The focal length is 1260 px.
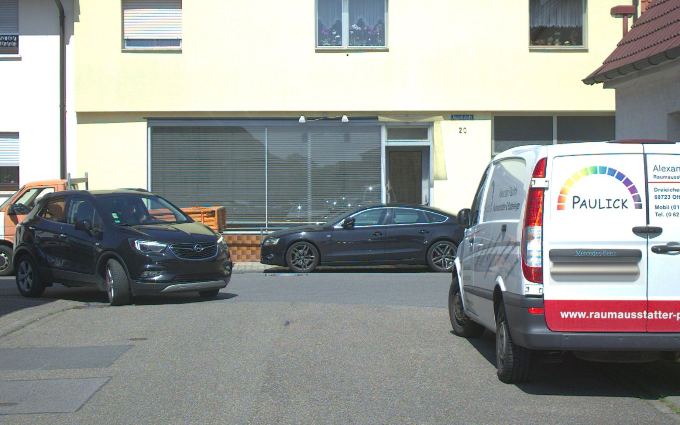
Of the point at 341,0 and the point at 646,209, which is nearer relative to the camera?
the point at 646,209

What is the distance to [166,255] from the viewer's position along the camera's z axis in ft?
57.7

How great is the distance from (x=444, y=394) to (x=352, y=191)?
22521 millimetres

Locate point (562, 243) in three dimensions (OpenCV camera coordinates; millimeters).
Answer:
(1598, 225, 9090)

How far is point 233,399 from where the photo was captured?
916 centimetres

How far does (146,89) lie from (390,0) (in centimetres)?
580

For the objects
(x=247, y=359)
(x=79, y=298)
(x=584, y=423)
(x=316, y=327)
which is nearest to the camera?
(x=584, y=423)

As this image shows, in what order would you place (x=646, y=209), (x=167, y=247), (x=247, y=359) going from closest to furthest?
(x=646, y=209) < (x=247, y=359) < (x=167, y=247)

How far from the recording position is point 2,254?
985 inches

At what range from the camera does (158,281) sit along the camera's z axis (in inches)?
692

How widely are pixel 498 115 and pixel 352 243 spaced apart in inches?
202

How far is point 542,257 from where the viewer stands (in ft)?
29.4

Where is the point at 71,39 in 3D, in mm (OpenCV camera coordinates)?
(-5916, -3789, 27885)

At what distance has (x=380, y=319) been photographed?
15.1 metres

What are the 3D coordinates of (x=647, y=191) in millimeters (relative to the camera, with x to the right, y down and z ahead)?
(2208, -152, 9101)

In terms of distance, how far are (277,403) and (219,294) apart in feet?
31.2

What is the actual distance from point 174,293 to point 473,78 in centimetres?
1230

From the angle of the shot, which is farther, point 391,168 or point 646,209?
point 391,168

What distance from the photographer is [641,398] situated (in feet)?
31.4

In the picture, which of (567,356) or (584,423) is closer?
(584,423)

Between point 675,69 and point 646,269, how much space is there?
22.8 feet

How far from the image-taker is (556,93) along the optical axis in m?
27.9

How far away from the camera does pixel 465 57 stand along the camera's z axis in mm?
27832
